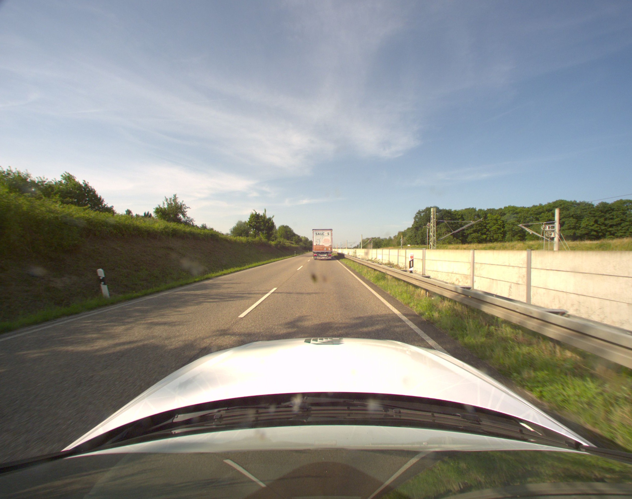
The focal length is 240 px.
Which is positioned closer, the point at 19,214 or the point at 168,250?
the point at 19,214

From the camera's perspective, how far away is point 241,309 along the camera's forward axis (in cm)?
608

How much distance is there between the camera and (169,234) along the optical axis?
19.0 metres

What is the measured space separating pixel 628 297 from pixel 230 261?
24898 millimetres

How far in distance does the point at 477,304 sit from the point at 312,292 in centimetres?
510

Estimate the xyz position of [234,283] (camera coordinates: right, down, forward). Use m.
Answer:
(-3.85, 1.56, 10.64)

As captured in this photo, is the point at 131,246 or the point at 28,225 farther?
the point at 131,246

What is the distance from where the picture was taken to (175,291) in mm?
8536

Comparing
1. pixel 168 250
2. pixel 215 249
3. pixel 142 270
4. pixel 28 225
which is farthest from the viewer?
pixel 215 249

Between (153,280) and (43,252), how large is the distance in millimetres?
3880

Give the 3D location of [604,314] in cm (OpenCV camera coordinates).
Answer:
(1185, 273, 988)

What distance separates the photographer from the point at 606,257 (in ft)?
32.3

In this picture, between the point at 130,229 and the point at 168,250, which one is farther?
the point at 168,250

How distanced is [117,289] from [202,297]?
4.70 meters

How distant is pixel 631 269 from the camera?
901 centimetres

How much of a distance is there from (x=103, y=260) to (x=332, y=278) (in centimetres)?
1068

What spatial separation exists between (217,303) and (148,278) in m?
7.60

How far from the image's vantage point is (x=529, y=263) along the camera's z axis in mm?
13431

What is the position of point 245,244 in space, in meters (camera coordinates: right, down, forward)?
(-11.21, -0.61, 35.27)

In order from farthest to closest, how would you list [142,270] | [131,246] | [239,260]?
[239,260], [131,246], [142,270]

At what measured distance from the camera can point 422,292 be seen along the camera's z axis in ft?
24.3

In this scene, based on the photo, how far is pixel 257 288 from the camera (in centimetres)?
917

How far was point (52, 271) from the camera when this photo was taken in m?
8.62
